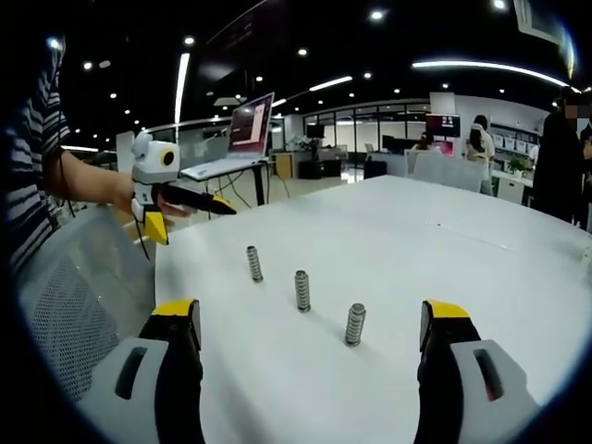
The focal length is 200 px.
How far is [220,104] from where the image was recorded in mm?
4543

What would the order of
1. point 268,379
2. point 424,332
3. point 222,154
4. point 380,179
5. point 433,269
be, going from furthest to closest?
1. point 222,154
2. point 380,179
3. point 433,269
4. point 268,379
5. point 424,332

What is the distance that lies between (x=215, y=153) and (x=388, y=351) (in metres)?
5.803

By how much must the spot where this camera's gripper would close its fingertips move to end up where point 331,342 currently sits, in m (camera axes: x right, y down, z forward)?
(0.024, 0.071, 0.051)

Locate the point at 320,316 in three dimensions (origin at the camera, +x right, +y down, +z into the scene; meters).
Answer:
(0.019, 0.119, 0.214)

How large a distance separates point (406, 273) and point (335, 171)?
207.21 inches

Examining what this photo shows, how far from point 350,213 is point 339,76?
4801mm

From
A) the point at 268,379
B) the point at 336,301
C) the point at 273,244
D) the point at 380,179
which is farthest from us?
the point at 380,179

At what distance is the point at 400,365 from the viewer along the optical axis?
13.3 centimetres

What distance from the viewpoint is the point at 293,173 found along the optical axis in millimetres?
5252

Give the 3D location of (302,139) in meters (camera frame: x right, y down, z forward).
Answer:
(-0.053, -2.216, 5.206)

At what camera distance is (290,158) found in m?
5.123

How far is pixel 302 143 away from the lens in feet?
17.226

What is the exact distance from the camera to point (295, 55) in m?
2.866

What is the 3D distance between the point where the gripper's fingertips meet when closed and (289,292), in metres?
0.143

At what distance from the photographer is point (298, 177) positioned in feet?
17.450

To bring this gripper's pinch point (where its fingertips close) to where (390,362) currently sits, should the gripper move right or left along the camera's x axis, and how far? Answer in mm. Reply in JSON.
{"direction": "right", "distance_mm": 81}

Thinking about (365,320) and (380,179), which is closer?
(365,320)

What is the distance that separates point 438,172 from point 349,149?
16.847 ft

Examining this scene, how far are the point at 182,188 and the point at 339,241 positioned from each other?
1.018 feet

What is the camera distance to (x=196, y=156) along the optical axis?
15.686ft

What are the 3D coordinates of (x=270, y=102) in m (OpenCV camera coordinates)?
(-0.120, -0.407, 0.596)

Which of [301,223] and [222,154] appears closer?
[301,223]

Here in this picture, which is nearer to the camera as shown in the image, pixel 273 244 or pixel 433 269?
pixel 433 269

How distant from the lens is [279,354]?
16.5 centimetres

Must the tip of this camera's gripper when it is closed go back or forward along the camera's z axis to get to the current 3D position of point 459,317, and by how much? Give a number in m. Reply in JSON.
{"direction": "back", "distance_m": 0.062}

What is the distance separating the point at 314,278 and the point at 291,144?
551.6cm
